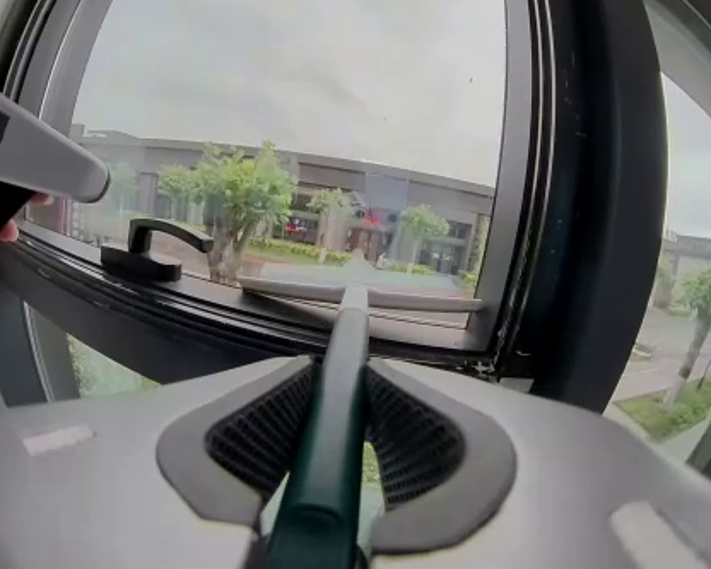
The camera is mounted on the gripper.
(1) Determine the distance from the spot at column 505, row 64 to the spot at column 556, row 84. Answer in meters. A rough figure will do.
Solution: approx. 0.12 meters
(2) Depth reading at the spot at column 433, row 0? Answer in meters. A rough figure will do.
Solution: approx. 0.20 meters
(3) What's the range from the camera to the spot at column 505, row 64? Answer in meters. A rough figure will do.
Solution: approx. 0.21 meters
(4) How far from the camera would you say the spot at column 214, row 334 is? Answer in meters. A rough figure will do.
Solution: approx. 0.20 meters
